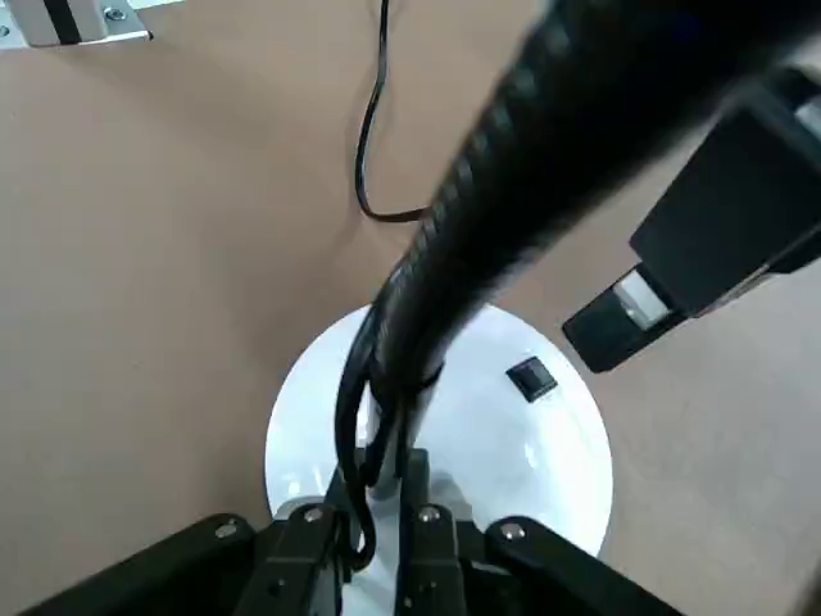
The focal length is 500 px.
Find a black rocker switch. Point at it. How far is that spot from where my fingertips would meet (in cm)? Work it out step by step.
Where the fingertips would meet: at (386, 476), depth ≈ 15.6 cm
Black rocker switch: at (529, 375), depth ≈ 22.4 cm
Forward = object depth − fingertip depth = 22.4 − 15.6 = 6.8 cm
Right of the fingertips ≈ 6.1 cm
Down from the fingertips ≈ -2.4 cm
Distance = √(forward² + right² + down²) = √(6.8² + 6.1² + (-2.4)²) = 9.4 cm
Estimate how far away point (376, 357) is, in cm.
9.2
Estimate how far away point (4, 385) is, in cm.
18.7
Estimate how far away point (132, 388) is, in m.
0.20
